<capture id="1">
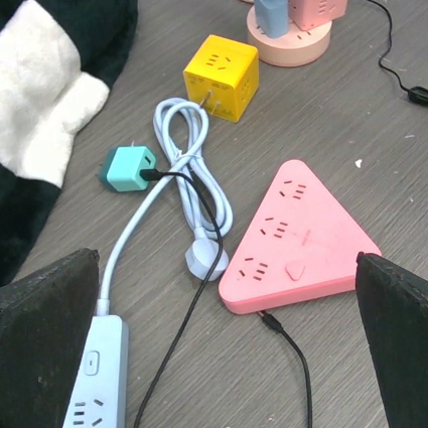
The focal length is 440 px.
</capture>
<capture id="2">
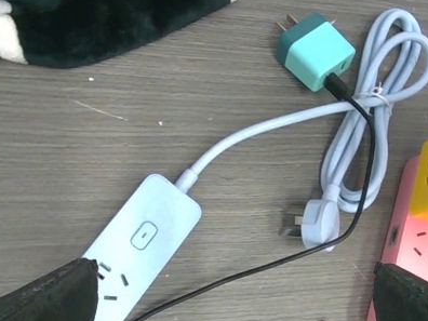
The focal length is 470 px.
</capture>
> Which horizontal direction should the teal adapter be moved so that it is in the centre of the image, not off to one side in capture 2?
Left.
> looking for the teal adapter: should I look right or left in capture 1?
Left.
